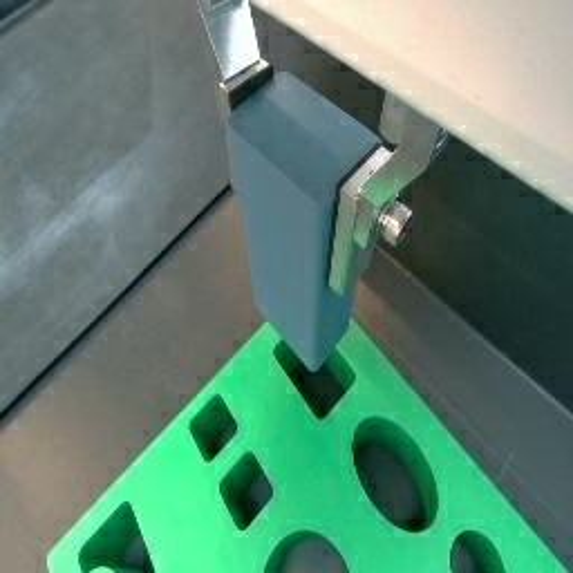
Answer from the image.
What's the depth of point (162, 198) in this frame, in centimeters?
36.8 cm
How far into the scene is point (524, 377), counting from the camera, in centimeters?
26.3 cm
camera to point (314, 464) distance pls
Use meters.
0.216 m
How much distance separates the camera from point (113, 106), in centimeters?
35.3 cm
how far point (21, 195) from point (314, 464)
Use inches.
12.7 in
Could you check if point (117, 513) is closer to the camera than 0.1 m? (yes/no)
No
